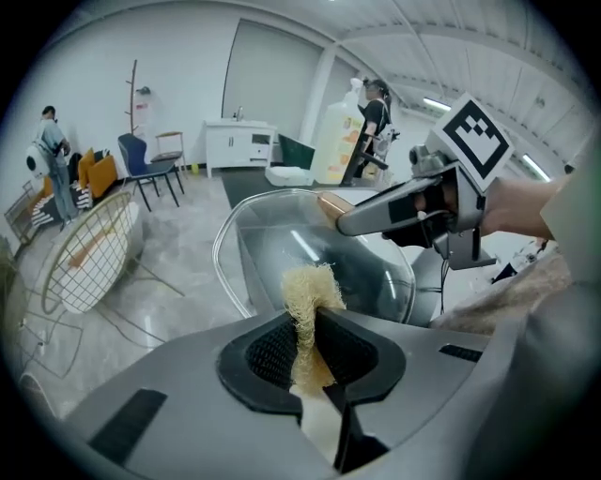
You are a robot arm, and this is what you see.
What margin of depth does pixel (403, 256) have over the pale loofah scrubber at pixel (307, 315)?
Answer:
139 millimeters.
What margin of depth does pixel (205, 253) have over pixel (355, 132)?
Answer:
624 millimeters.
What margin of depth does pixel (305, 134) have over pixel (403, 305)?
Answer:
2408 millimeters.
